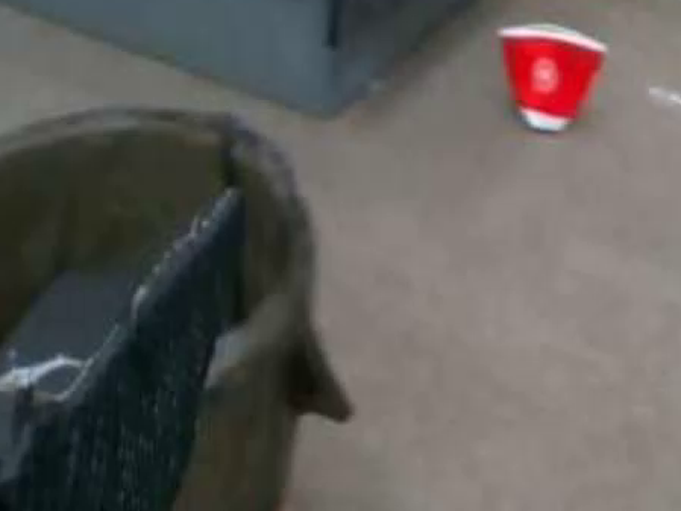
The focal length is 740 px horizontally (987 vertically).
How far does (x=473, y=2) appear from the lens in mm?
1366

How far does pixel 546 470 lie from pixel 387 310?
0.738 ft

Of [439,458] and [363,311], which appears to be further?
[363,311]

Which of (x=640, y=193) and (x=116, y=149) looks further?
(x=640, y=193)

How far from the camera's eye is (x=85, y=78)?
115.9 centimetres

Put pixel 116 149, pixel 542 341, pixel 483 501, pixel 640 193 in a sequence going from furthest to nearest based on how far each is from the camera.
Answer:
pixel 640 193
pixel 542 341
pixel 483 501
pixel 116 149

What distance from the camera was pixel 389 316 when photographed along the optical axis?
78.4cm

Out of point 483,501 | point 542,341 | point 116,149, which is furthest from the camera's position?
point 542,341

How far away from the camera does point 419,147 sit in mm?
1021

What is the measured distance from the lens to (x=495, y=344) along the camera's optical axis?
2.461 ft

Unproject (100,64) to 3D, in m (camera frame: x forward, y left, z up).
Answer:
(1.189, 0.356, 0.217)

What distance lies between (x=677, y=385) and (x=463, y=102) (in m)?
0.514

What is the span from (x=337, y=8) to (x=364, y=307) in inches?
12.04

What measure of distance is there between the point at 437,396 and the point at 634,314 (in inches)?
9.68

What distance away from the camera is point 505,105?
1103mm

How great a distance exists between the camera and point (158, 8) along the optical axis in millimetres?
1144

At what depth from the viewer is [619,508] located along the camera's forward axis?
0.608 m

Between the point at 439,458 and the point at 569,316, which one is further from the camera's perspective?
the point at 569,316

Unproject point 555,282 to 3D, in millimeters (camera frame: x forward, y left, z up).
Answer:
(819, -245, -25)

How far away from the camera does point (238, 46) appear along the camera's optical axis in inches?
42.92

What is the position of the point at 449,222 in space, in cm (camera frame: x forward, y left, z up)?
(90.2, -13.5, 2.9)

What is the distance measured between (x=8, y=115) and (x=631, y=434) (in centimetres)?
86.9
